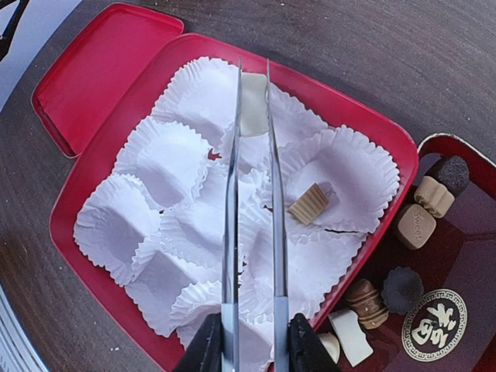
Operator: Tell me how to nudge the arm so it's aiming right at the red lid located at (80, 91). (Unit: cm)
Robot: 20.9 cm left, 8.7 cm up
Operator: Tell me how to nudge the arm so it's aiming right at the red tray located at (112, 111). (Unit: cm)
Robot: 9.9 cm left, 6.8 cm up
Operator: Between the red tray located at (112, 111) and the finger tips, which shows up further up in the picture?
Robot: The red tray located at (112, 111)
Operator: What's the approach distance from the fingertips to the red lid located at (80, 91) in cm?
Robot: About 21.7 cm
